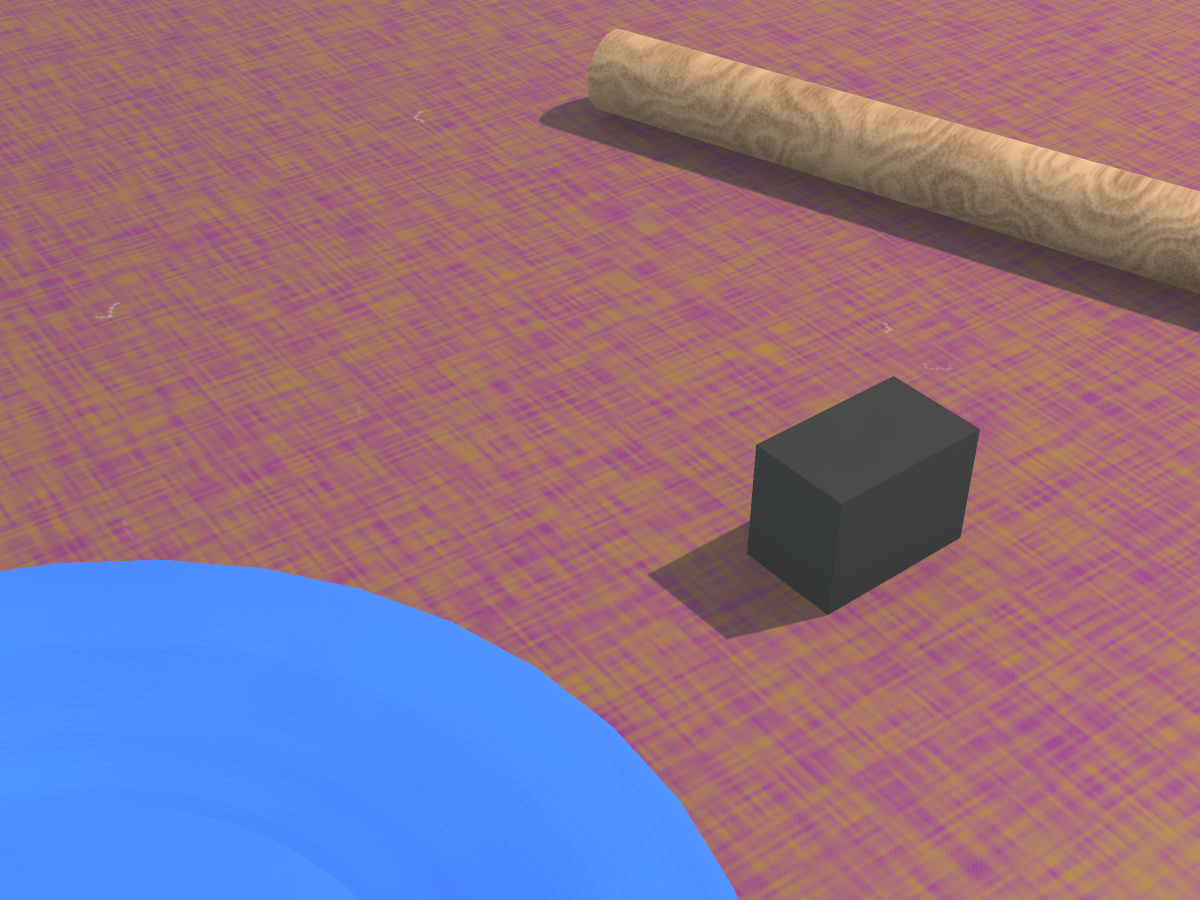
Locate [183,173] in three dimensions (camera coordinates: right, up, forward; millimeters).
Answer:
(-119, 79, 492)

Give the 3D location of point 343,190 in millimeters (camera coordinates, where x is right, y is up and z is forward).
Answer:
(-72, 73, 485)

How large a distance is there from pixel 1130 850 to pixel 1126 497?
102mm

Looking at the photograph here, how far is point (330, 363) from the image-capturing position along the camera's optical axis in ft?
1.365

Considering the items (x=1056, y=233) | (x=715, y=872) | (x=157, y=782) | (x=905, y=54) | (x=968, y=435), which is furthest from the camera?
(x=905, y=54)

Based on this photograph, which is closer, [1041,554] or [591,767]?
[591,767]

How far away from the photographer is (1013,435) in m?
0.396

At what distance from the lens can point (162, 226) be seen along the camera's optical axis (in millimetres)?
468

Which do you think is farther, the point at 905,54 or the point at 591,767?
the point at 905,54

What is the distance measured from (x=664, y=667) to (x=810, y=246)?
0.168m

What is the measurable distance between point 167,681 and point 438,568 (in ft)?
0.214

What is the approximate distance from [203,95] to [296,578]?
0.837 ft

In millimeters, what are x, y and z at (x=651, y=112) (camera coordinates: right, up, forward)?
(15, 99, 505)

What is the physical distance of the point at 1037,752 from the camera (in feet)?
1.041

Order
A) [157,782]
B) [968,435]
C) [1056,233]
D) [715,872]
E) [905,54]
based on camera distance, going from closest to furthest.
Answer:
1. [715,872]
2. [157,782]
3. [968,435]
4. [1056,233]
5. [905,54]

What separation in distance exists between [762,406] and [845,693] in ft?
0.311

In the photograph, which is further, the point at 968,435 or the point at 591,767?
the point at 968,435

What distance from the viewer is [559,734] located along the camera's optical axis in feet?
0.973

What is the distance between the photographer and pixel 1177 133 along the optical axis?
52.1cm

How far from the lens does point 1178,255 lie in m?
0.434

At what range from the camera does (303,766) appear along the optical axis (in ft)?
0.987

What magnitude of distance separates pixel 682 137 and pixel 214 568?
0.789 ft

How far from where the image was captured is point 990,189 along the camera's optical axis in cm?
45.5
